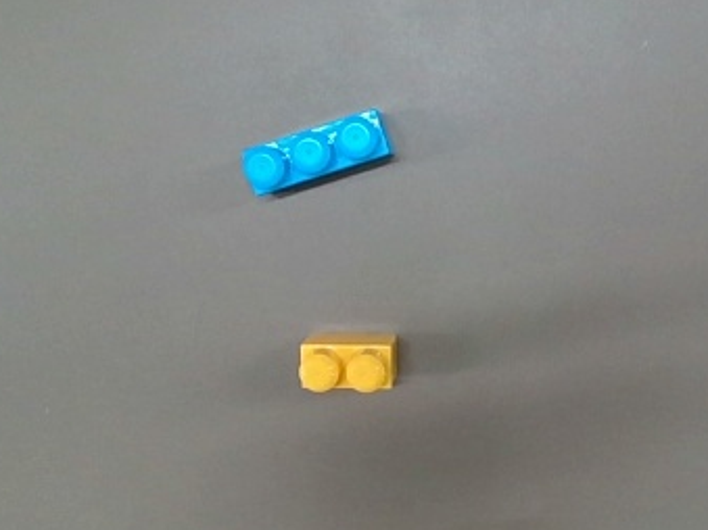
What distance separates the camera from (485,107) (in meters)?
0.556

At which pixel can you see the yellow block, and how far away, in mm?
[349,364], 548 mm

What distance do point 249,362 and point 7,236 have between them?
197 millimetres

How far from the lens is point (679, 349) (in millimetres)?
561

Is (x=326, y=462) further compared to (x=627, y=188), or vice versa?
(x=326, y=462)

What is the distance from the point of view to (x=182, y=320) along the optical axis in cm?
60.6

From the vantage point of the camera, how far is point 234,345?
603 millimetres

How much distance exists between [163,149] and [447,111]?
0.203m

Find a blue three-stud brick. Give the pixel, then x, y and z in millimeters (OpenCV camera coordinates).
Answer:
[316,153], at (-23, -72, 532)

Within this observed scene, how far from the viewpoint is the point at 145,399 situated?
618 millimetres

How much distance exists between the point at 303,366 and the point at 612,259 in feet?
0.748

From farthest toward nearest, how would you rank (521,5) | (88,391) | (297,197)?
(88,391)
(297,197)
(521,5)

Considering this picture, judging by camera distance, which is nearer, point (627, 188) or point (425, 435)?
point (627, 188)

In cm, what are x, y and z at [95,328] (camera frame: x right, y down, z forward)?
(-18.8, 4.7, 61.5)

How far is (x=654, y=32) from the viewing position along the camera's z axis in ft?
1.752

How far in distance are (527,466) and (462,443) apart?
51 millimetres

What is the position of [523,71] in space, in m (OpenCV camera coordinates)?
(0.117, -0.133, 0.549)

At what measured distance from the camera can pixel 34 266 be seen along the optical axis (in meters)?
0.614

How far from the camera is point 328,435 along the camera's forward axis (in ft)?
1.980
